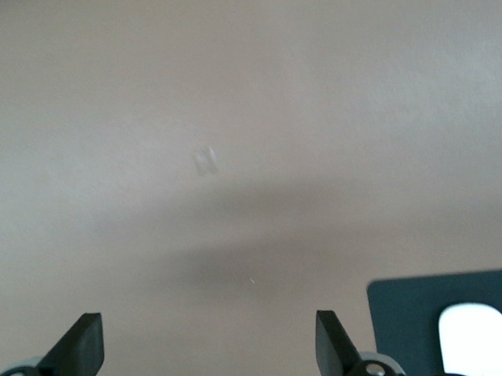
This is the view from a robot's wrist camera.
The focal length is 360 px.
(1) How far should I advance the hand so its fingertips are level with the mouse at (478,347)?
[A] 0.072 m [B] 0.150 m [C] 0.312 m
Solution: B
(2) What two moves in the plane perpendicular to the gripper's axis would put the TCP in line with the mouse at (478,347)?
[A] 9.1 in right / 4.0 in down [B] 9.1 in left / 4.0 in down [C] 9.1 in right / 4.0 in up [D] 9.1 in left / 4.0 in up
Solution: A
